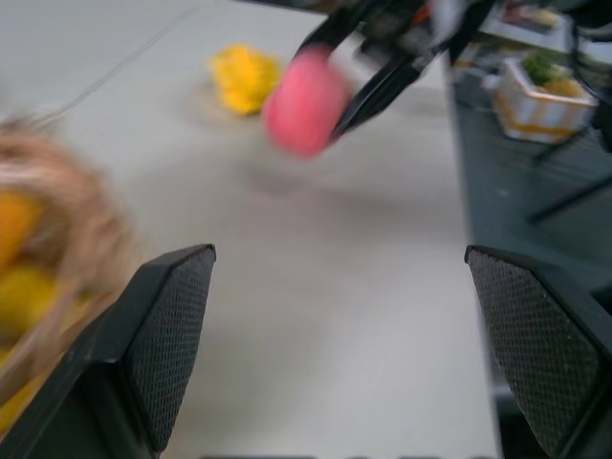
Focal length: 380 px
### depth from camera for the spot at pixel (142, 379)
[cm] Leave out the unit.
6.2

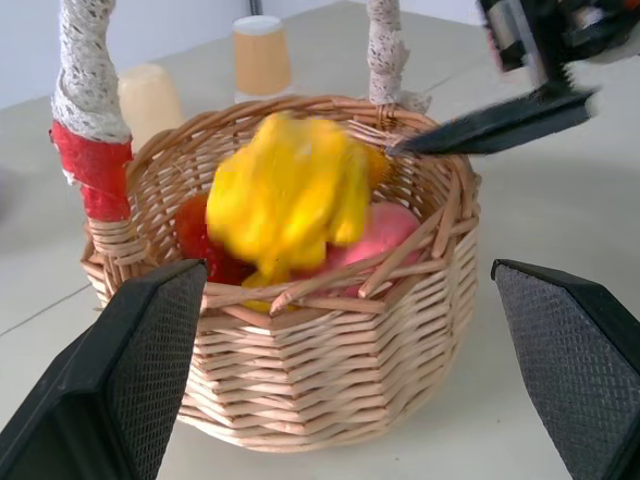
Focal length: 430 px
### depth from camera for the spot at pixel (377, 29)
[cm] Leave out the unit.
23.3

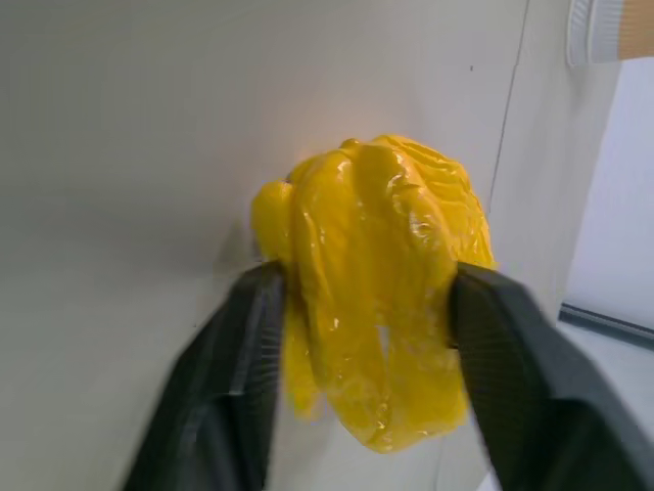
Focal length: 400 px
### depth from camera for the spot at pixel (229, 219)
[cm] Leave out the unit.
10.3

